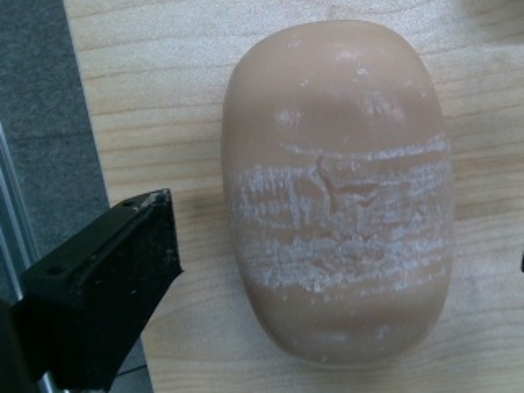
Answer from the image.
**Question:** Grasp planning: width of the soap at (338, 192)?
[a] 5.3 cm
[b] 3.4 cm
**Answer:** a

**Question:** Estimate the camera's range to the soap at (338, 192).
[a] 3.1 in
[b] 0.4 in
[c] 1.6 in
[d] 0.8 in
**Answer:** a

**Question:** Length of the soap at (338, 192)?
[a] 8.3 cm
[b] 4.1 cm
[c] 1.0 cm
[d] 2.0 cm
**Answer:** a

